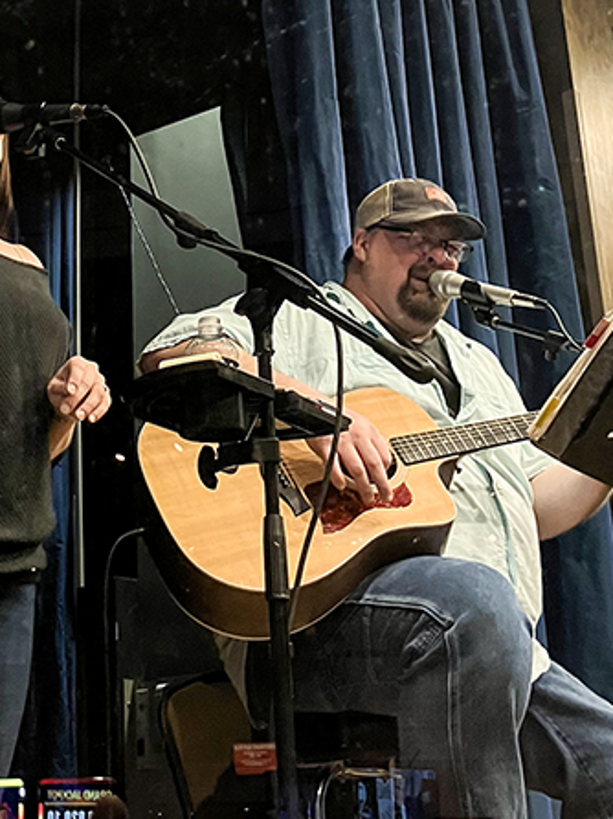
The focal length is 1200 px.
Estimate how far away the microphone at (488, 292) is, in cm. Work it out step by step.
Edges: (428, 281), (548, 305)
Real size parallel to the image plane: about 18.3 cm
Apparent size = sqrt((548 - 428)^2 + (305 - 281)^2) = 122 px
Depth = focal length * real size / apparent size = 1200 * 18.3 / 122 = 180.0 cm
